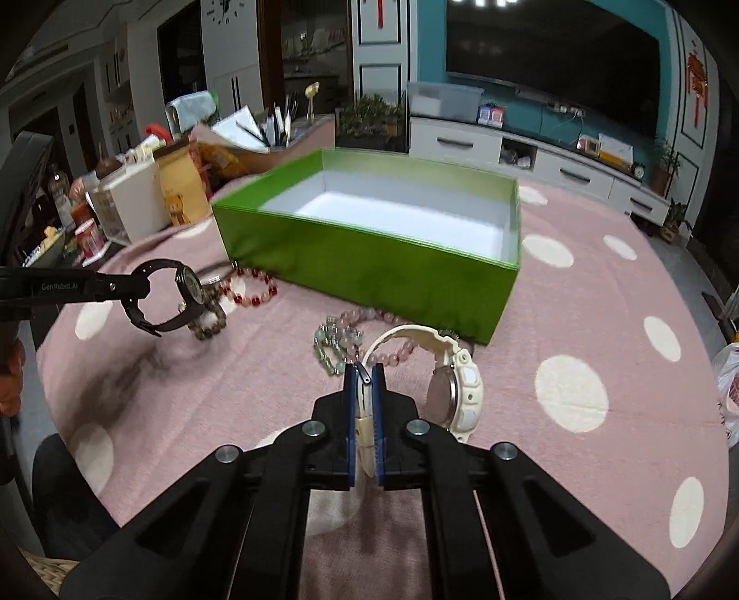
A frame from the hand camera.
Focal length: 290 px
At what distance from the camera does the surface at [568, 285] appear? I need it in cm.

25.5cm

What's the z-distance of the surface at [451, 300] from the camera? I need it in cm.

19.2cm

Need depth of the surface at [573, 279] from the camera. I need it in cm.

26.2cm

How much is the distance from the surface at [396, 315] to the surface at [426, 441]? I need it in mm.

162mm

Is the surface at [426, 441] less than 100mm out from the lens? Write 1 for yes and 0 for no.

1

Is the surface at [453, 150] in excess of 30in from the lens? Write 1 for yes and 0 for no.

1

